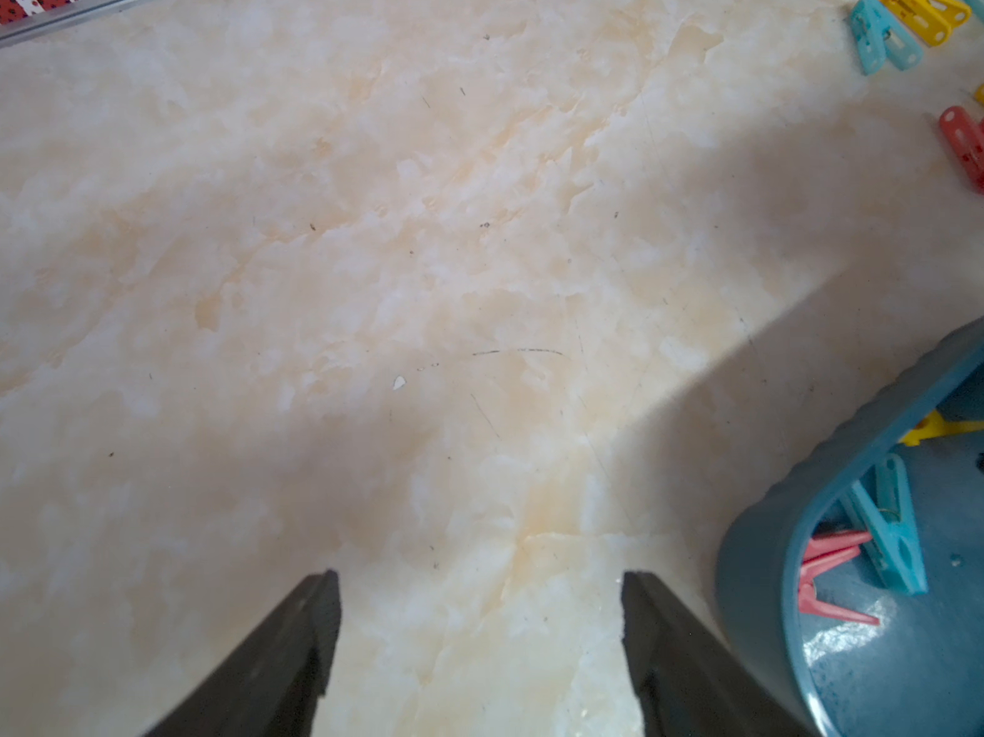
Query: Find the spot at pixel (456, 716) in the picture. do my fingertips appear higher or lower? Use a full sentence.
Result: In the picture, the fingertips appear higher than the spot at pixel (456, 716).
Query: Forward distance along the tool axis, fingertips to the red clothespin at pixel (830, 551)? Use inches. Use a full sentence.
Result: The approach-axis offset between the TCP and the red clothespin at pixel (830, 551) is 2.6 inches.
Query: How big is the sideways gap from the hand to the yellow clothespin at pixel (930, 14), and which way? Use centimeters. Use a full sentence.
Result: The lateral move that lines the hand up with the yellow clothespin at pixel (930, 14) is 30.8 centimeters to the right.
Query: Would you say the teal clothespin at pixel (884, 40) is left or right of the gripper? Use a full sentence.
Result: To center on the teal clothespin at pixel (884, 40), the arm must translate right.
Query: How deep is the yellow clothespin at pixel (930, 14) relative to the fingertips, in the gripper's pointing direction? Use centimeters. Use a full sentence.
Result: Only counting the approach direction, the yellow clothespin at pixel (930, 14) is forward of the fingertip plane by 28.9 centimeters.
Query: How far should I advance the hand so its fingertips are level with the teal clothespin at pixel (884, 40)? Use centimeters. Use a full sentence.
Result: Looking down the gripper's axis, the fingertips are behind the teal clothespin at pixel (884, 40) by 27.8 centimeters.
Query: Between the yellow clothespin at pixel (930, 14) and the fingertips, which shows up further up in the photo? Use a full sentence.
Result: In the photo, the yellow clothespin at pixel (930, 14) appears further up.
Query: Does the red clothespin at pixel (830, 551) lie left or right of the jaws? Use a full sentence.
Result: To center on the red clothespin at pixel (830, 551), the arm must translate right.
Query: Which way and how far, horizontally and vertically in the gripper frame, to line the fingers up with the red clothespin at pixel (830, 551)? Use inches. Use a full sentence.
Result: The sideways and vertical offset from the gripper's axis to the red clothespin at pixel (830, 551) is 6.2 inches to the right and 2.7 inches down.
